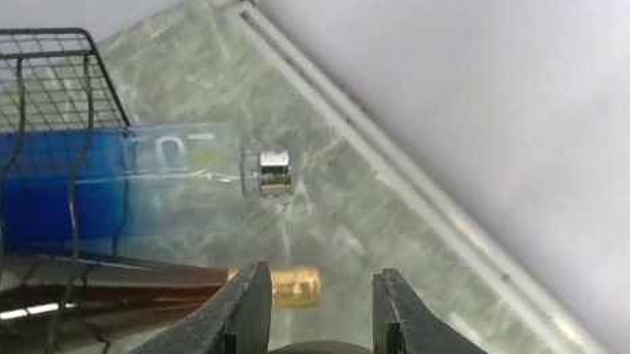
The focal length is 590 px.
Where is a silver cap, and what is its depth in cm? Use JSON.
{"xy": [274, 161], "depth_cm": 41.8}
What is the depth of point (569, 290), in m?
0.473
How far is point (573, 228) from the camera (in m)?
0.428
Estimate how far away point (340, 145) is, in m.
0.509
